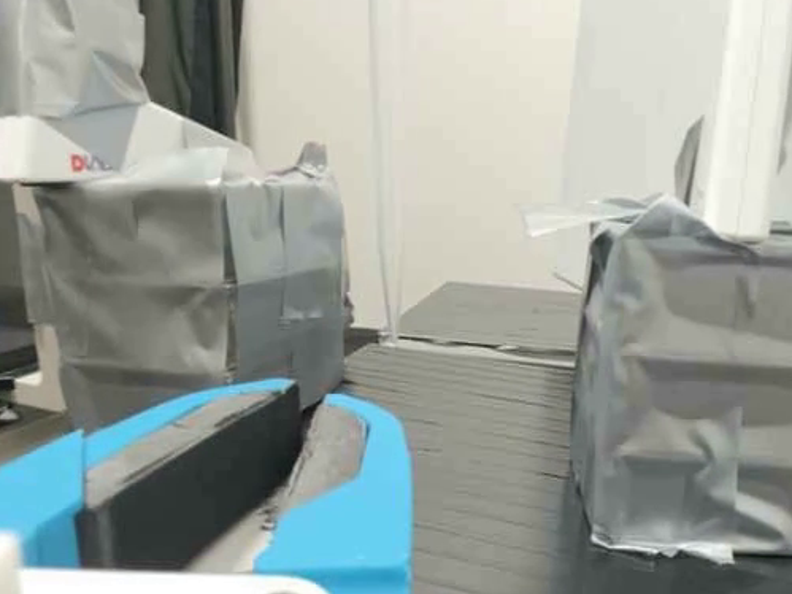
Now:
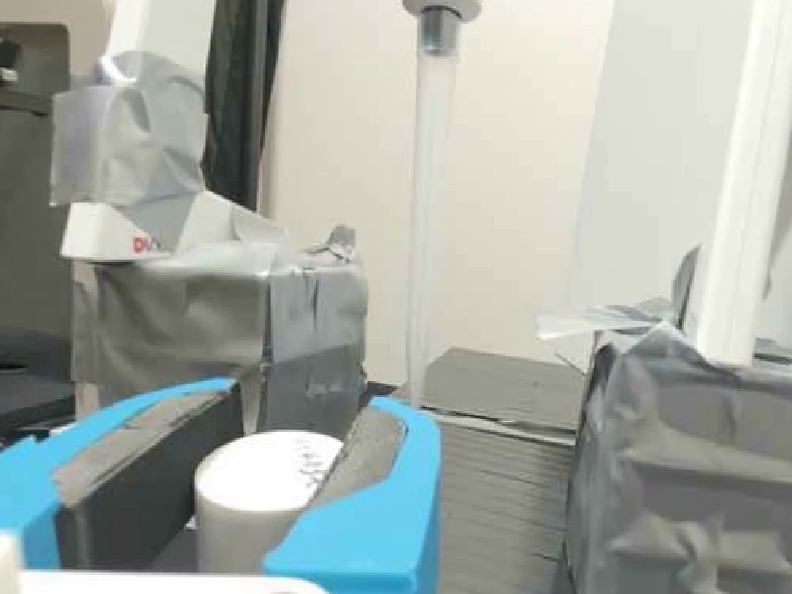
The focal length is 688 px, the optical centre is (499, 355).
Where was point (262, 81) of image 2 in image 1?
[229, 18]
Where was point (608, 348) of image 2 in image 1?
[605, 236]
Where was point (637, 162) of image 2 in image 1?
[628, 47]
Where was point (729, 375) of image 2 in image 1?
[743, 250]
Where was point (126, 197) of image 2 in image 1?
[55, 108]
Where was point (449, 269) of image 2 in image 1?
[442, 205]
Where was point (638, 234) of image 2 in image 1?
[634, 127]
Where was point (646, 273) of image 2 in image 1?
[645, 168]
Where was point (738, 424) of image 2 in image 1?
[756, 307]
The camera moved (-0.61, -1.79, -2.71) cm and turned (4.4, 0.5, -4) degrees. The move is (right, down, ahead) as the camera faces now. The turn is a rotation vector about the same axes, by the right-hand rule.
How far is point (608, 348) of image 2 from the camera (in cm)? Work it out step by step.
Match in image 1: (605, 236)
Lens distortion: small
Without the rotation = (605, 236) rotated by (-4.4, -0.5, 4) degrees = (604, 297)
Parallax in y = 297 - 348 = -51 px
Pixels from centre = 297 - 355 = -58 px
Depth = (focal length * move down - pixels from centre * move ahead) / parallax = (688 * (-1.79) - (-58) * (-2.71)) / (-51) = (-1231.52 - 157.18) / (-51) = -1388.7 / (-51) = 27.2 cm
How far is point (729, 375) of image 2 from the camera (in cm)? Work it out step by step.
Match in image 1: (743, 250)
Lens distortion: small
Without the rotation = (743, 250) rotated by (-4.4, -0.5, 4) degrees = (739, 321)
Parallax in y = 321 - 375 = -54 px
Pixels from centre = 321 - 355 = -34 px
Depth = (focal length * move down - pixels from centre * move ahead) / parallax = (688 * (-1.79) - (-34) * (-2.71)) / (-54) = (-1231.52 - 92.14) / (-54) = -1323.66 / (-54) = 24.5 cm
